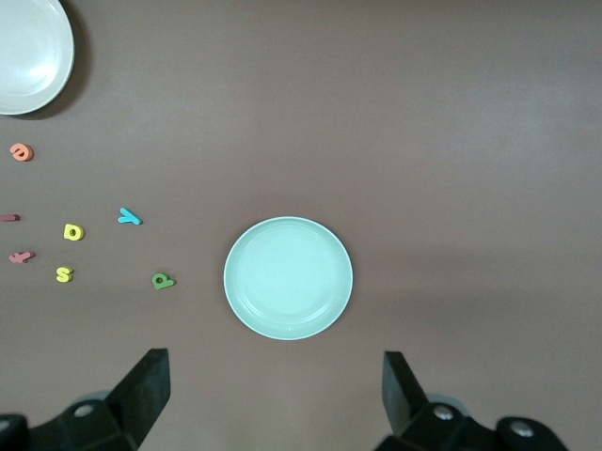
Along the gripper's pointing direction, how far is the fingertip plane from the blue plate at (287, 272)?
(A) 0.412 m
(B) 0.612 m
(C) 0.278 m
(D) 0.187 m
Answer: A
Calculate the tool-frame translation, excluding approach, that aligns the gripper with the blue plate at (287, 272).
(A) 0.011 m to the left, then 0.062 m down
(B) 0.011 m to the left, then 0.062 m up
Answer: A
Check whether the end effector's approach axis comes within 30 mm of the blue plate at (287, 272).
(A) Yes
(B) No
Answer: B
